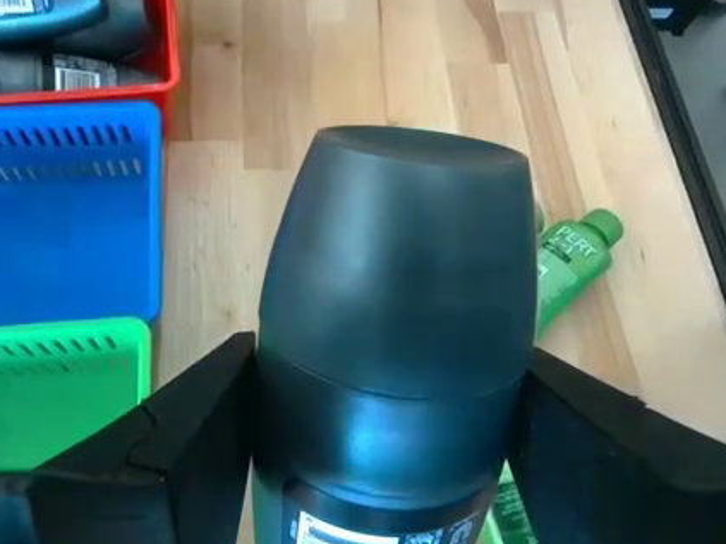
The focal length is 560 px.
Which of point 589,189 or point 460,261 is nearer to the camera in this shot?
point 460,261

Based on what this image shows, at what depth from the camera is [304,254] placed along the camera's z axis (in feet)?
0.268

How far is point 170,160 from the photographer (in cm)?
31.6

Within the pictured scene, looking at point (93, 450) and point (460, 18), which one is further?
point (460, 18)

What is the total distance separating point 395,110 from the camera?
1.155 ft

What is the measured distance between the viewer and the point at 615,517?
2.74 inches

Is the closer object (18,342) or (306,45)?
(18,342)

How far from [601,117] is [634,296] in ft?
0.408

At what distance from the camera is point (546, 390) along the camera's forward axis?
0.278ft

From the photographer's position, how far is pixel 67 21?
10.82 inches

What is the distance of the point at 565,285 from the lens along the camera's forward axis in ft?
0.962

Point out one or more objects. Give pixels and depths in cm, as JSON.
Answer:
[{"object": "dark grey tube", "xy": [392, 369], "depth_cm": 7.7}]

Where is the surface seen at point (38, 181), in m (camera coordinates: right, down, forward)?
(-0.179, -0.050, 0.293)

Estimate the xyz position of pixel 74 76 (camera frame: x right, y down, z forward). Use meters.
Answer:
(-0.155, -0.105, 0.285)

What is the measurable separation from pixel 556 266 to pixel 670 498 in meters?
0.247

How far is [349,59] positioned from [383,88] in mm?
31

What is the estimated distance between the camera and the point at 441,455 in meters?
0.082
